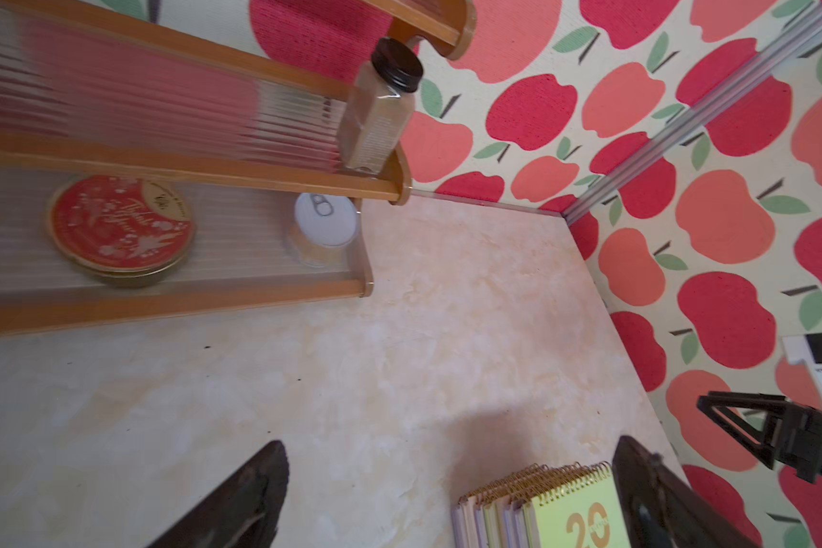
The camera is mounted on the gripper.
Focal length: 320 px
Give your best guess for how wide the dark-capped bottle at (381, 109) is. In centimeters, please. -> ~5.5 centimeters
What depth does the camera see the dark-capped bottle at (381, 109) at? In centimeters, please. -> ~26.6 centimeters
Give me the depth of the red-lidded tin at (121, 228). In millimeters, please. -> ~287 millimeters
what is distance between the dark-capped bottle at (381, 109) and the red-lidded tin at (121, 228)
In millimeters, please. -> ~254 millimeters
